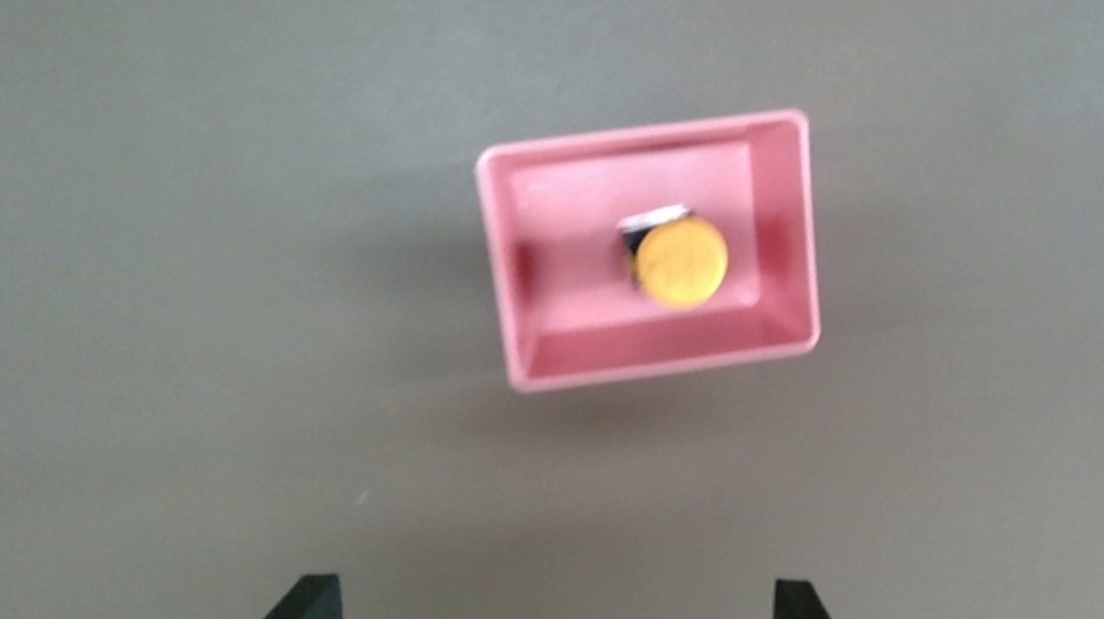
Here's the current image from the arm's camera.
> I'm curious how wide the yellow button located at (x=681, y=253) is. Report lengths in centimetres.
4.0
